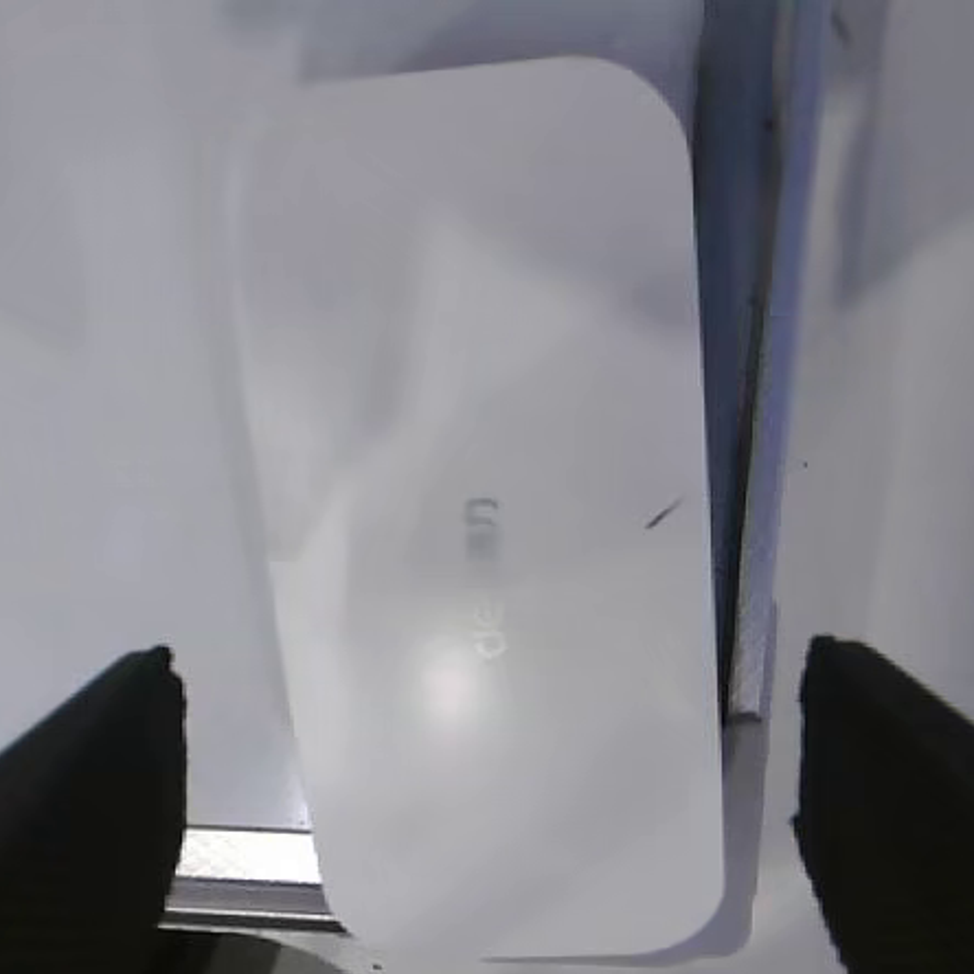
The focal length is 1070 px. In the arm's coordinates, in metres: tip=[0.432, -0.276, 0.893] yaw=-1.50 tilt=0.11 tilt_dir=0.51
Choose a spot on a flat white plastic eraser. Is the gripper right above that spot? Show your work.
Flat white plastic eraser: at (481, 505)
Spot straight below the gripper: (494, 579)
Gap right in the picture ≈ -0.002 m
Gap up in the picture ≈ 0.011 m
Picture right, in the arm's axes = (cos(yaw), sin(yaw)) = (cos(-1.50), sin(-1.50)) = (0.071, -0.997)
Picture up, in the arm's axes = (-sin(yaw), cos(yaw)) = (0.997, 0.071)
Move = gap right × picture right + gap up × picture up = -0.002 × (0.071, -0.997) + 0.011 × (0.997, 0.071) = (0.011, 0.003) m
New position = tip + move = (0.432, -0.276) + (0.011, 0.003) = (0.443, -0.273) m
Distance to move = √(0.011² + 0.003²) = 0.011 m
Lined up (within 0.02 m)? 0.011 < 0.02, so yes
